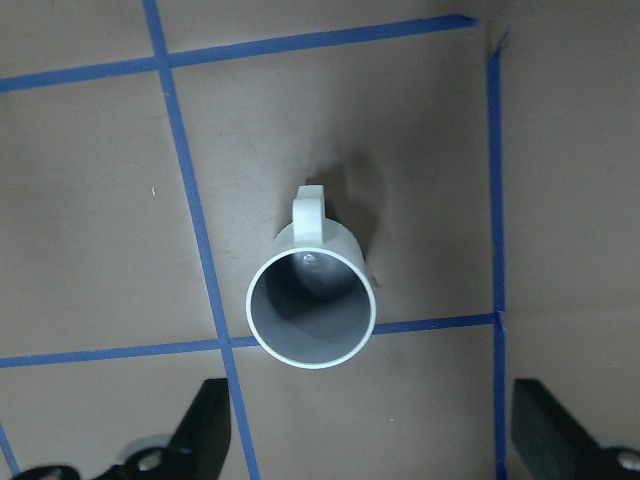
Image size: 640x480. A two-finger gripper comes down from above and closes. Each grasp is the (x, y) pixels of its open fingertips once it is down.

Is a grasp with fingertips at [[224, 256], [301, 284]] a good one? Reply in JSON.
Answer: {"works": true}

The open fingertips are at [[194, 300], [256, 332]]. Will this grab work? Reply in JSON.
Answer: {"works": false, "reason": "finger_hits_object"}

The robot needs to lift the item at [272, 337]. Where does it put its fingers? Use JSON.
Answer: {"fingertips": [[280, 219], [386, 293]]}

